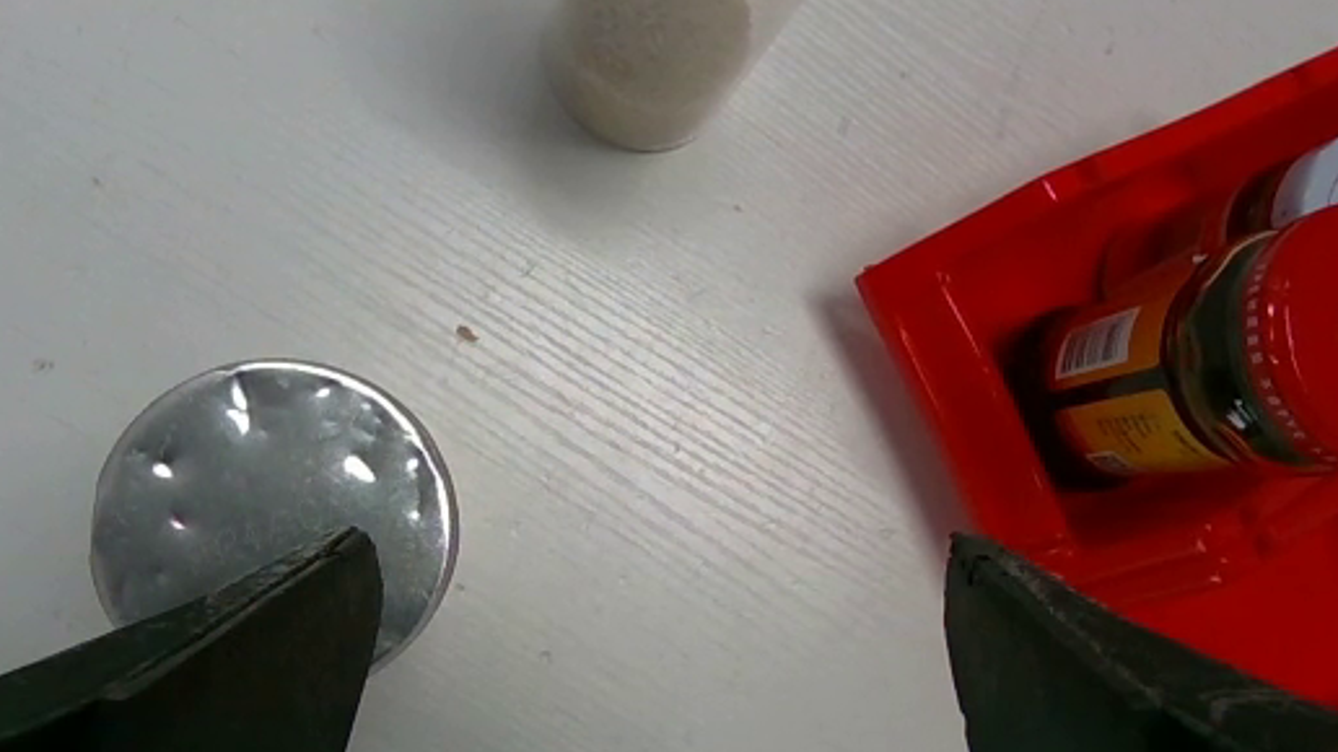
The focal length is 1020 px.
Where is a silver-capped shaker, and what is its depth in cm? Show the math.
Location: (273, 509)
Opposite edges: (100, 476), (456, 533)
Size in pixels = √((456 - 100)² + (533 - 476)²) = 361 px
True size ≈ 5.6 cm
Distance = focal length · true size / size in pixels = 1020 · 5.6 / 361 = 15.8 cm
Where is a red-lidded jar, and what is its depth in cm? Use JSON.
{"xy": [1297, 340], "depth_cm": 23.5}
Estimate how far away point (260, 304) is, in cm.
30.6
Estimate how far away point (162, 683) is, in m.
0.090
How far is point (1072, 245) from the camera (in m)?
0.375
